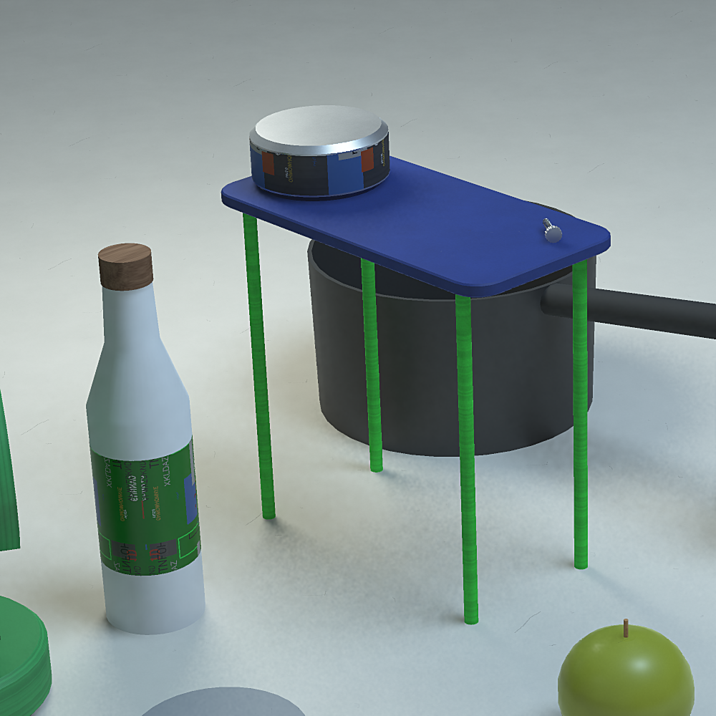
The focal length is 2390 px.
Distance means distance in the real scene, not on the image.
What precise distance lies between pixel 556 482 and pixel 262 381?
0.701ft

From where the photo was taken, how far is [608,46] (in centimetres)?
245.6

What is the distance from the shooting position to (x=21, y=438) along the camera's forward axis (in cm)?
166.7

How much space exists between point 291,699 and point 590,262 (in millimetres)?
424

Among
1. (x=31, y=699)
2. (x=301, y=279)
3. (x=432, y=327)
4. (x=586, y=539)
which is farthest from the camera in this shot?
(x=301, y=279)

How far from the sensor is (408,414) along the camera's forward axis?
160.6cm

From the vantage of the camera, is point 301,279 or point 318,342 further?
point 301,279

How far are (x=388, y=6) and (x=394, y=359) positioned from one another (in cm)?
110.5

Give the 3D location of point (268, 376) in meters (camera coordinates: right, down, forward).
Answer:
(-0.065, 0.014, 1.744)

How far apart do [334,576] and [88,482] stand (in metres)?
0.217

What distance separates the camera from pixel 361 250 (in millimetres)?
1367

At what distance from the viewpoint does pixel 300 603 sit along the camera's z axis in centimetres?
144.1

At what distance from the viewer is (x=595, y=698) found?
124.4 cm

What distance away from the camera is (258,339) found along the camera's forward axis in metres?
1.490

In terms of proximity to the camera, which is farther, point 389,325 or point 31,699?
point 389,325

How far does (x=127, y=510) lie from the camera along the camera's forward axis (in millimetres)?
1382

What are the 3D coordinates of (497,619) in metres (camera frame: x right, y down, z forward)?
(0.082, 0.155, 1.414)
